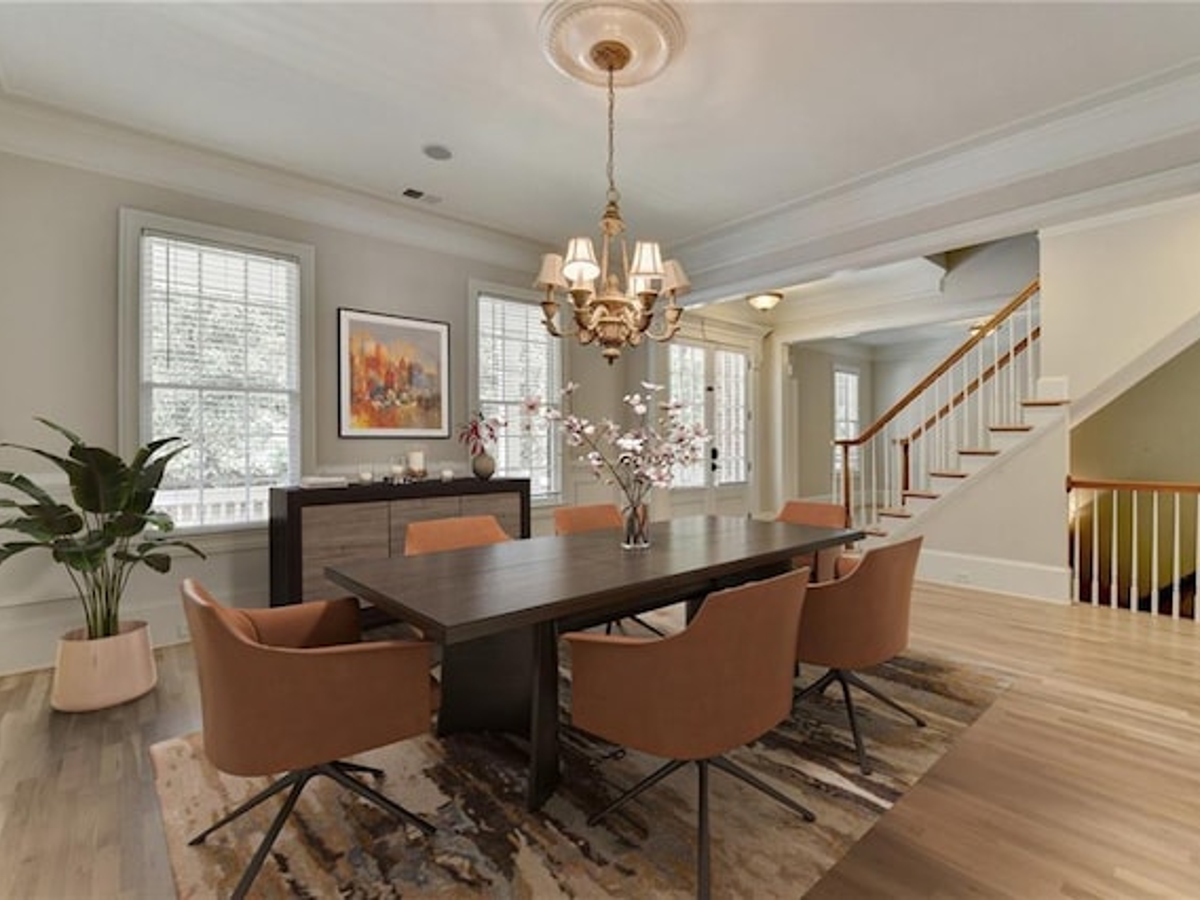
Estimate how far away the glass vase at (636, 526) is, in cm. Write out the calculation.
Endpoints: (635, 504), (635, 550)
True size ≈ 20.2 cm
Size in pixels = 550 - 504 = 46 px
Focal length ≈ 590 px
Depth = focal length × true size / size in pixels = 590 × 20.2 / 46 = 259.1 cm
